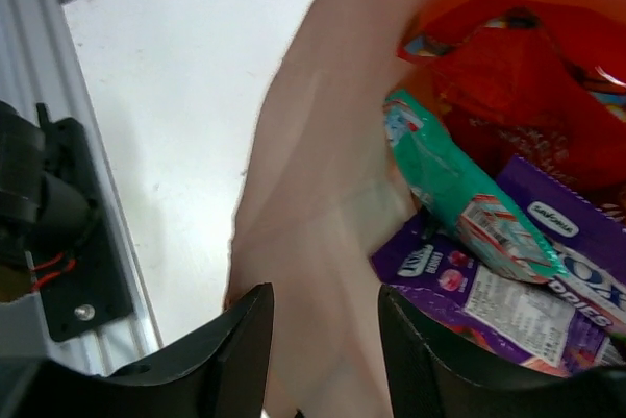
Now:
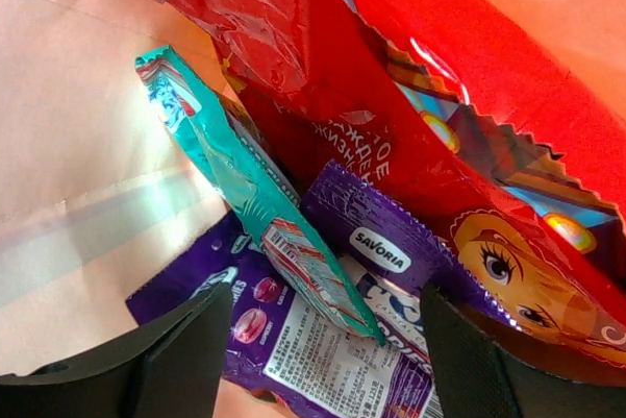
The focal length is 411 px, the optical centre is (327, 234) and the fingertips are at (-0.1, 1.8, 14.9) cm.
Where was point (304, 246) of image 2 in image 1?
[500, 212]
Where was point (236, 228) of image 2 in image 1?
[425, 222]
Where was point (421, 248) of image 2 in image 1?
[586, 218]
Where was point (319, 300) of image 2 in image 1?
[506, 259]
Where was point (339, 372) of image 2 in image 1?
[522, 318]
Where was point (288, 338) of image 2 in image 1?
[480, 289]
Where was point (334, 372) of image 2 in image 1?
[518, 317]
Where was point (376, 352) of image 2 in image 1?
[552, 306]
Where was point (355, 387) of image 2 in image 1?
[537, 330]
